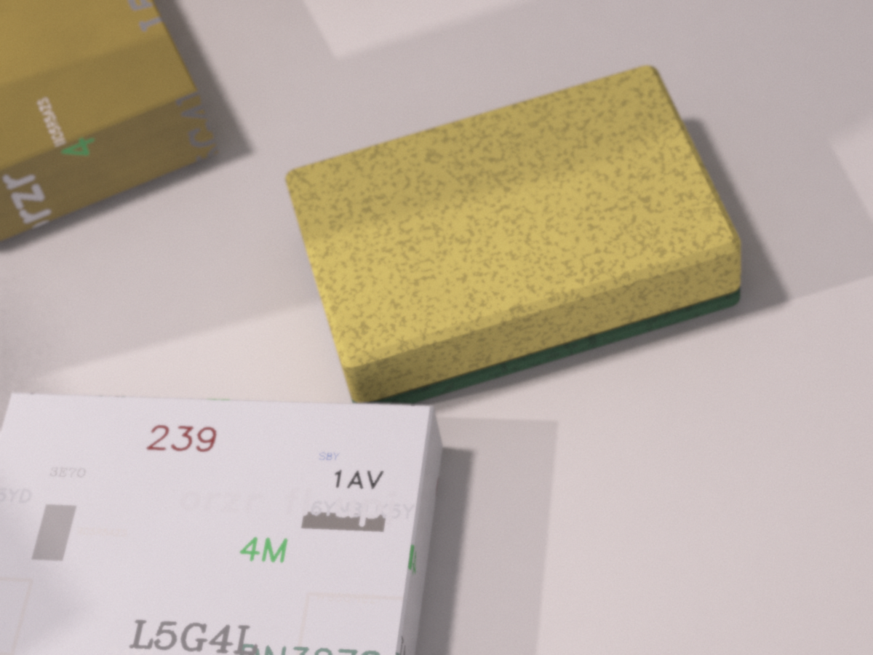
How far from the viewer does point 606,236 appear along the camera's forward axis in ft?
1.641

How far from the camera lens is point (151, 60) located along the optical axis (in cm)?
55.3

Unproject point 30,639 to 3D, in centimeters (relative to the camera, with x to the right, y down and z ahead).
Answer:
(-9.9, 7.6, 46.0)

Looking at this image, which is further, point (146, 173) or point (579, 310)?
point (146, 173)

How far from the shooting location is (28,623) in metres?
0.462

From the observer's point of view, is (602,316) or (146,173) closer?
(602,316)

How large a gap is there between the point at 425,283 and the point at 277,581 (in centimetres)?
9.0

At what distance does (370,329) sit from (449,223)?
39 millimetres

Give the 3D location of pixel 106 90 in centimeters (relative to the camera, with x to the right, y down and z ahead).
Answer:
(-9.6, -6.9, 54.9)

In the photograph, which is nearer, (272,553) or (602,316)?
(272,553)

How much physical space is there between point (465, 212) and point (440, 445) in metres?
0.064

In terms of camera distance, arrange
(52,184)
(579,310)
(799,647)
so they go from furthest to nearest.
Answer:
(52,184) > (579,310) > (799,647)

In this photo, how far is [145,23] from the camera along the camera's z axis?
0.562 meters

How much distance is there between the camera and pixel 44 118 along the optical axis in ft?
1.788

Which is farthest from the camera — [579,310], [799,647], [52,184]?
[52,184]

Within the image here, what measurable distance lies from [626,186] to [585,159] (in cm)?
1.5

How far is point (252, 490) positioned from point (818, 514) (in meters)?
0.142

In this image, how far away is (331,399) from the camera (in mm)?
514

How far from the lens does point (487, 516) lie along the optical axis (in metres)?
0.487

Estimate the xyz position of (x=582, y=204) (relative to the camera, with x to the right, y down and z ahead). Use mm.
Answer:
(39, -33, 507)

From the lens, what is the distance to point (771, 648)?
0.457m

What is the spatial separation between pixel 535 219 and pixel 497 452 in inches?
2.48

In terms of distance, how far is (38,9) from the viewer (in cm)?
57.2
